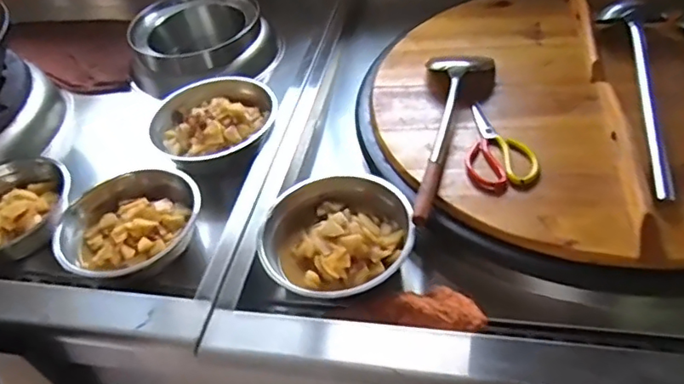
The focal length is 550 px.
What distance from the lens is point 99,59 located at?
1366 mm

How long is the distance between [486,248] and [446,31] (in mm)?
531

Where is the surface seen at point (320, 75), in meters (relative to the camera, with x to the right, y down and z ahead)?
(-0.047, -0.253, 1.182)

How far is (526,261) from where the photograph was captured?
763 mm

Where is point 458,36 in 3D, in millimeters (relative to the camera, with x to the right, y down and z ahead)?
(237, -318, 1115)

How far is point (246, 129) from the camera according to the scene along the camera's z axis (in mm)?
1041

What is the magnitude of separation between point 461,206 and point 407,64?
414mm

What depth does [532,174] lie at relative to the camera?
2.699ft

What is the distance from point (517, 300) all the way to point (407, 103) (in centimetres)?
40.0

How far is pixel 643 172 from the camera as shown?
780 millimetres

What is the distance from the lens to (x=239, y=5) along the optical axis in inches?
51.45

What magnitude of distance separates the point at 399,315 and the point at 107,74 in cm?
100.2

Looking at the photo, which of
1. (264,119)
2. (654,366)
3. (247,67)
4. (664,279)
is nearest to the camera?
(654,366)

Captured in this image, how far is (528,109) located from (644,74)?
8.11 inches

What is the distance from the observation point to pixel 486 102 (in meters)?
1.01

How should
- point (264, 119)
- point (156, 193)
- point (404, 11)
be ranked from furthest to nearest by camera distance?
1. point (404, 11)
2. point (264, 119)
3. point (156, 193)

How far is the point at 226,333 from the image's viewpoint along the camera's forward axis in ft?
2.41

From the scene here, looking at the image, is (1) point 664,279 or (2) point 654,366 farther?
(1) point 664,279

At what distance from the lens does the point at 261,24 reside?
4.274 feet

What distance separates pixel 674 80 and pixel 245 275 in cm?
80.9

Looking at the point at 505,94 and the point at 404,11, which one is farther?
the point at 404,11

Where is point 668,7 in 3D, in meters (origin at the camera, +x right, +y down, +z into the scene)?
(0.618, -0.351, 1.036)
